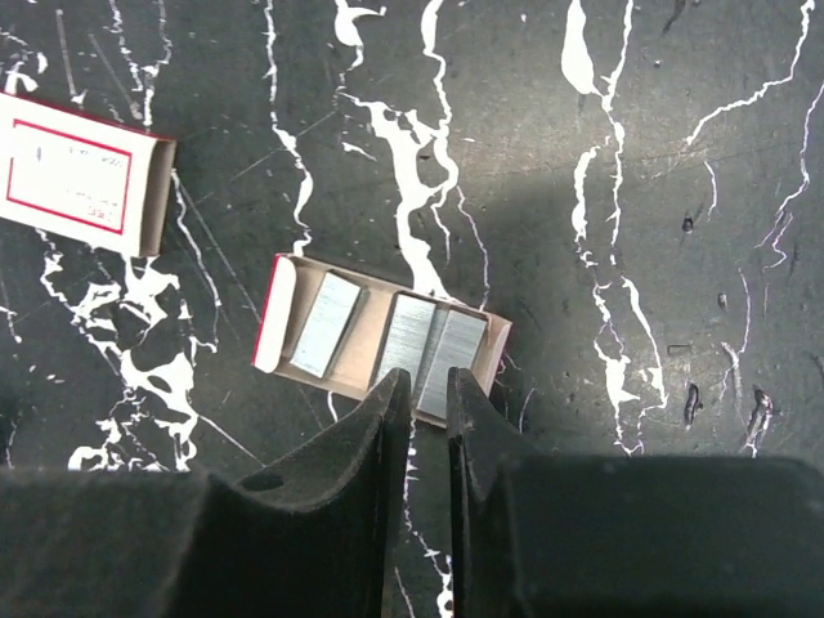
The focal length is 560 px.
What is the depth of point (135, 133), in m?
0.170
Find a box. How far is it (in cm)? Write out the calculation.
Location: (46, 168)
Edges: (39, 227), (72, 113)
Size in pixels = sqrt((72 - 39)^2 + (227 - 113)^2) = 119 px
Real size ≈ 3.9 cm
Depth = focal length * real size / size in pixels = 560 * 3.9 / 119 = 18.4 cm
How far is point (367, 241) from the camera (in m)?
0.180
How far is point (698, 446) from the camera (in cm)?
18.0
